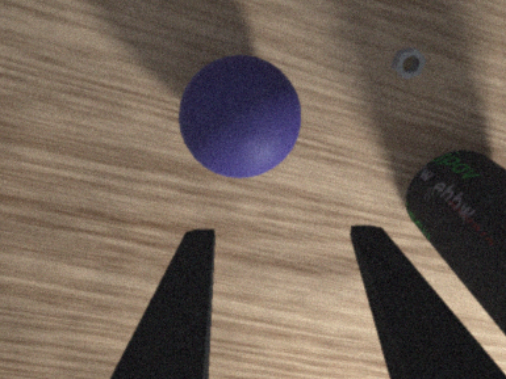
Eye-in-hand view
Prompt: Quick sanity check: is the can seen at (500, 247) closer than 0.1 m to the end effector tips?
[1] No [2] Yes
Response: [1]

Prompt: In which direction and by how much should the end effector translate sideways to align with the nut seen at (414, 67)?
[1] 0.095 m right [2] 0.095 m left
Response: [1]

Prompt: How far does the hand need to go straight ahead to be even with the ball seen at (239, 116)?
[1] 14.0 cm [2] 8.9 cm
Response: [2]

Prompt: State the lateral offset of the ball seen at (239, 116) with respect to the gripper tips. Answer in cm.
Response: 1.1 cm left.

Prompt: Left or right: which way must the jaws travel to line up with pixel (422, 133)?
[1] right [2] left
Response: [1]

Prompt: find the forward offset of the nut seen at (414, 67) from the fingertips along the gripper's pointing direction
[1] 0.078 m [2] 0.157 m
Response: [2]

